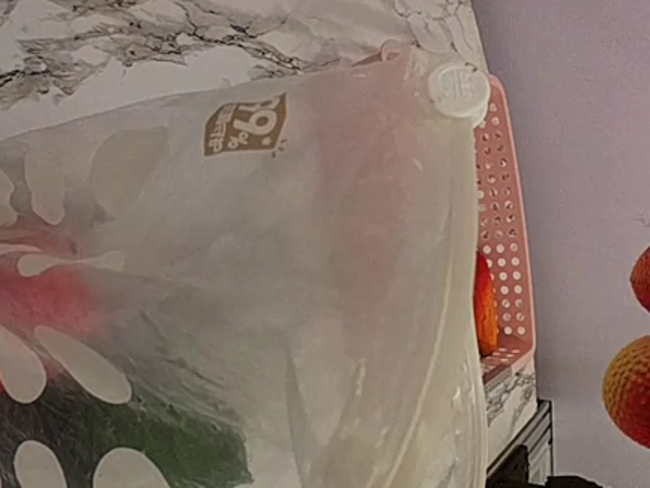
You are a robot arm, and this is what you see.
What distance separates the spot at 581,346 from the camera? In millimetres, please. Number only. 680
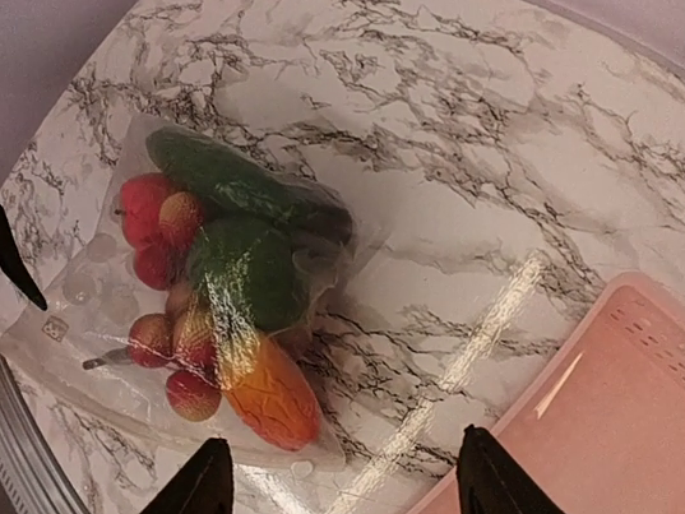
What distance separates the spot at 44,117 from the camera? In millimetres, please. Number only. 623
